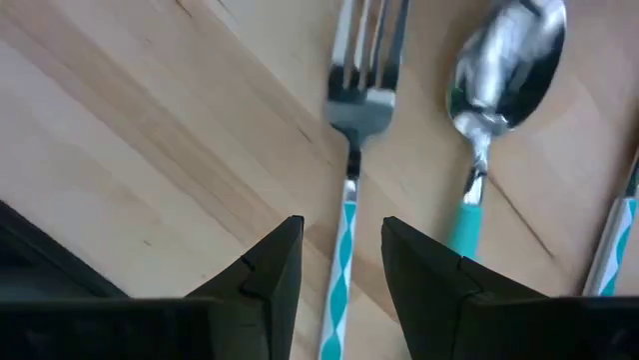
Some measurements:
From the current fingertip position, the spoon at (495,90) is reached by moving 2.3in right, 1.7in up and 1.2in forward.
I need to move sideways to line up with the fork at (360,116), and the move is 0.3in right.
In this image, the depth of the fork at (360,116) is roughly 5.4in.
